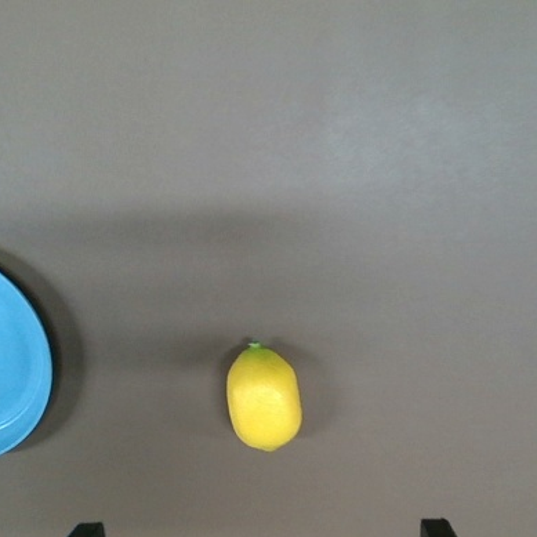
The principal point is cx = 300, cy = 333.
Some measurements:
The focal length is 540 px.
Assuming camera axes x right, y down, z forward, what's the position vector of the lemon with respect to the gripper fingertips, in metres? -0.020, -0.023, 0.256
